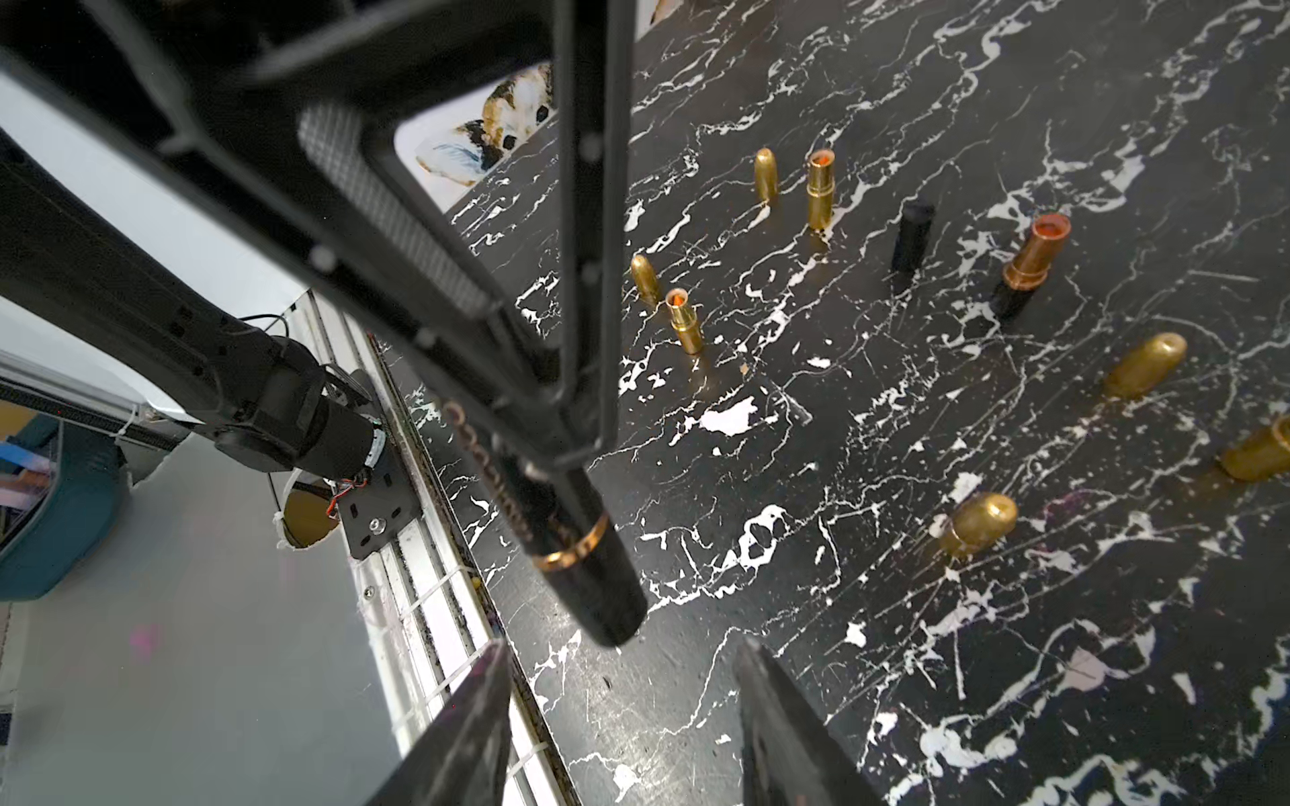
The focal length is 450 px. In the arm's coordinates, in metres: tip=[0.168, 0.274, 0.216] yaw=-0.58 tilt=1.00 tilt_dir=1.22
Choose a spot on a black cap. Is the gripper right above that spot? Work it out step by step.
Black cap: pixel (914, 236)
Where the gripper would land: (747, 669)
Offset right in the image ≈ 0.146 m
Offset up in the image ≈ 0.244 m
Image right, in the arm's axes = (cos(yaw), sin(yaw)) = (cos(-0.58), sin(-0.58)) = (0.836, -0.548)
Image up, in the arm's axes = (-sin(yaw), cos(yaw)) = (0.548, 0.836)
Move = offset right × image right + offset up × image up = 0.146 × (0.836, -0.548) + 0.244 × (0.548, 0.836) = (0.256, 0.124) m
New position = tip + move = (0.168, 0.274) + (0.256, 0.124) = (0.424, 0.398) m
Length of the move = √(0.256² + 0.124²) = 0.284 m
Lined up (within 0.02 m)? 0.284 ≥ 0.02, so no
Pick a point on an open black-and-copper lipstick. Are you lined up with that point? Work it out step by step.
Open black-and-copper lipstick: pixel (1032, 269)
Where the gripper would land: (747, 669)
Offset right in the image ≈ 0.192 m
Offset up in the image ≈ 0.191 m
Image right, in the arm's axes = (cos(yaw), sin(yaw)) = (cos(-0.58), sin(-0.58)) = (0.836, -0.548)
Image up, in the arm's axes = (-sin(yaw), cos(yaw)) = (0.548, 0.836)
Move = offset right × image right + offset up × image up = 0.192 × (0.836, -0.548) + 0.191 × (0.548, 0.836) = (0.265, 0.054) m
New position = tip + move = (0.168, 0.274) + (0.265, 0.054) = (0.433, 0.328) m
Length of the move = √(0.265² + 0.054²) = 0.270 m
Lined up (within 0.02 m)? 0.270 ≥ 0.02, so no
